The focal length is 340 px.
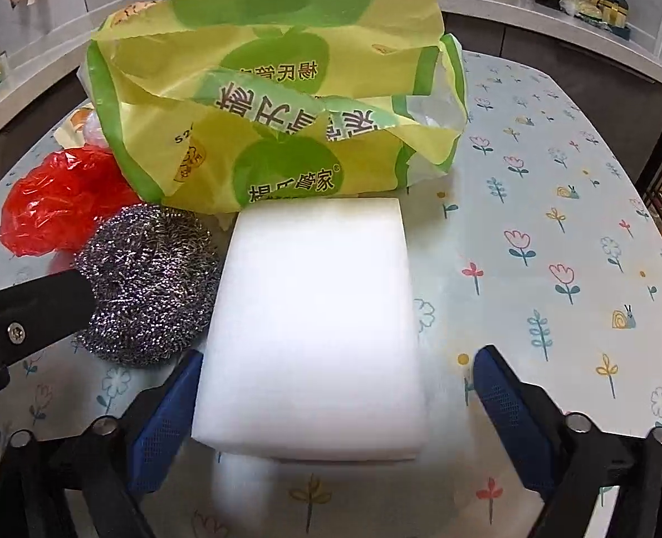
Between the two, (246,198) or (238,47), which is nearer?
(238,47)

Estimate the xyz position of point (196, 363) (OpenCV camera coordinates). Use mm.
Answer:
(-44, 31, 105)

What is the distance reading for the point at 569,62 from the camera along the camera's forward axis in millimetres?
490

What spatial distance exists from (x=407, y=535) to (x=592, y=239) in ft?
0.610

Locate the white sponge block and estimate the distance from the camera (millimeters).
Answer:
[318,319], 111 millimeters

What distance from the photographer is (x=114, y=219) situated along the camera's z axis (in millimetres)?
137

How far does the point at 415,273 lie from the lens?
0.157m

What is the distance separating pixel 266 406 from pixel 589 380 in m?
0.135

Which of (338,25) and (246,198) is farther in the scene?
(246,198)

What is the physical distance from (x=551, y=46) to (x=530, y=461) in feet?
2.459

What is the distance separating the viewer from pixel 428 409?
4.67 inches

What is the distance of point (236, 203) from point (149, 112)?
5.6 centimetres

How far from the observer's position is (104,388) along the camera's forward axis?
4.97 inches

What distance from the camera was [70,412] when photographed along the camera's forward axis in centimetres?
11.7

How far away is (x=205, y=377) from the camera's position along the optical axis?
3.98 inches

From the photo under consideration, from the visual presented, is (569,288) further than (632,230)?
No

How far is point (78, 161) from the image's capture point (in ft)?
0.436

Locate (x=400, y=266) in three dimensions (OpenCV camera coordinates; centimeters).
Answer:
(2.5, -0.1, 12.3)
